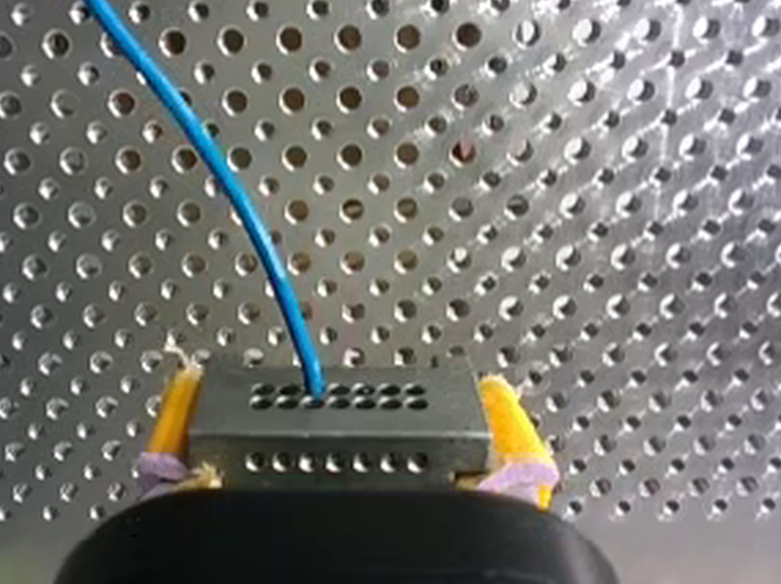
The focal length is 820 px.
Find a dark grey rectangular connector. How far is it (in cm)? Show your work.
Position in the image: (393, 434)
Endpoints: (190, 424), (486, 424)
Span in pixels = 486 - 190 = 296 px
Physical span ≈ 4.1 cm
Distance = focal length × physical span / span in pixels = 820 × 4.1 / 296 = 11.4 cm
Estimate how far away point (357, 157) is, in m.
0.30
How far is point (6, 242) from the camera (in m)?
0.31
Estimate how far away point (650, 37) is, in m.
0.28
